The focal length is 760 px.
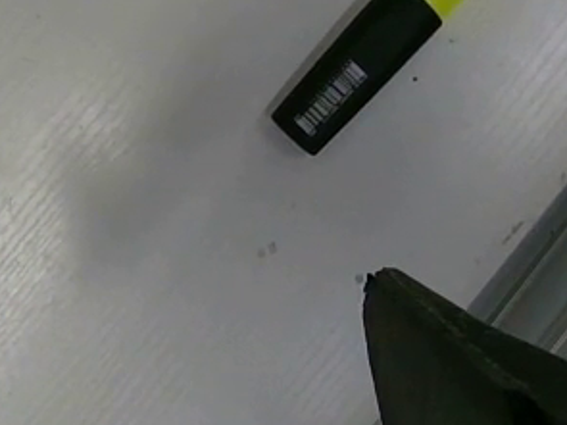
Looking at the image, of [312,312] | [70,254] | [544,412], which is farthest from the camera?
[312,312]

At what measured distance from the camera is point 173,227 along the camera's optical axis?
30.5 cm

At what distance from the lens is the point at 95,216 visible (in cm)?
29.9

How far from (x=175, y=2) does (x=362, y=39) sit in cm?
7.5

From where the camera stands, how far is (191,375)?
1.027ft

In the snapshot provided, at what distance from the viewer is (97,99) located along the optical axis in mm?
295

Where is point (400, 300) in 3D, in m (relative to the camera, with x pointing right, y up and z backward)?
(0.019, -0.014, -0.128)

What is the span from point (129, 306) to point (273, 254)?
63 mm

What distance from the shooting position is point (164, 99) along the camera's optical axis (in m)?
0.299

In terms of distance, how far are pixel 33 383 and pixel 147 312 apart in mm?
55

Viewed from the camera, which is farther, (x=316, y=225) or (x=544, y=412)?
(x=316, y=225)

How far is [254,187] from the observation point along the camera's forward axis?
309 mm

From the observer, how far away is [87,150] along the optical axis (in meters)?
0.296

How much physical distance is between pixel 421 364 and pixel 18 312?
223 millimetres

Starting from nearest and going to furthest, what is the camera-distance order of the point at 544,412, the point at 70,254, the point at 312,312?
1. the point at 544,412
2. the point at 70,254
3. the point at 312,312

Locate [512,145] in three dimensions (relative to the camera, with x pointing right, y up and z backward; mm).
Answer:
(94, 28, -327)

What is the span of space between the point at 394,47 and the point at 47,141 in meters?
0.142

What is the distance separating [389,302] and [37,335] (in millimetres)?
207

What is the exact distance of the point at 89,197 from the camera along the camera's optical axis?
0.298 metres

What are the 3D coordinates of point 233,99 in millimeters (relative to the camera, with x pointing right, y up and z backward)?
(-21, 46, -304)

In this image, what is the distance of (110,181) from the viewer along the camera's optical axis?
0.299 metres

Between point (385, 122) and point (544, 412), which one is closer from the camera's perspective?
point (544, 412)
